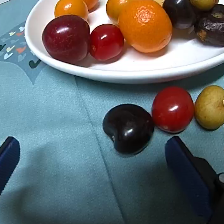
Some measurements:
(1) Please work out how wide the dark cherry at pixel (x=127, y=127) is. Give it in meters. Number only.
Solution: 0.028
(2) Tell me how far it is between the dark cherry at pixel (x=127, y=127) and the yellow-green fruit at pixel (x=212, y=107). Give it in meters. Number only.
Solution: 0.055
